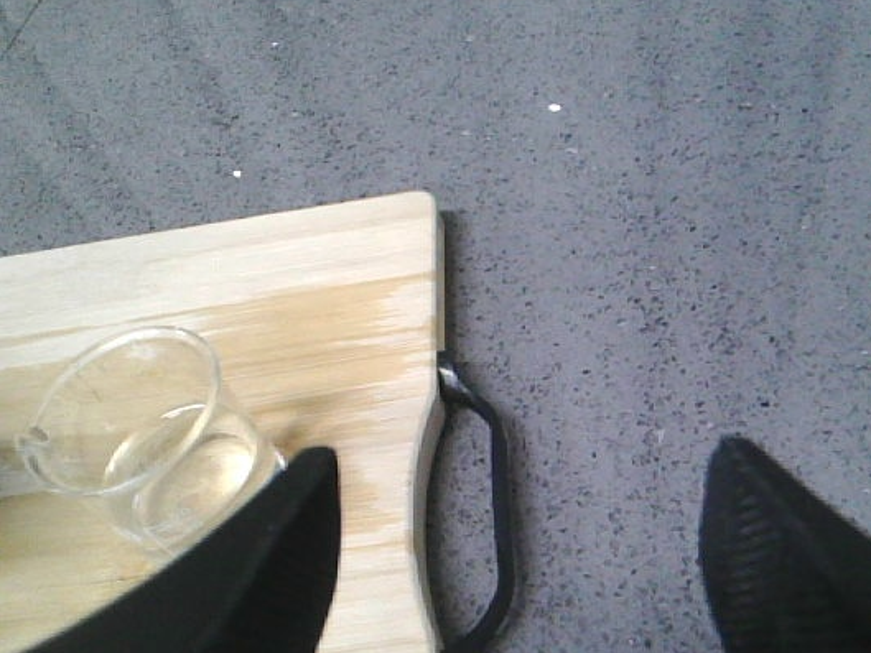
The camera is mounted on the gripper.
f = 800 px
end effector aim correction toward the black handle at pixel (461, 652):
Left 0.7 inches and down 3.7 inches.
gripper advance to level with the black handle at pixel (461, 652):
2.6 inches.
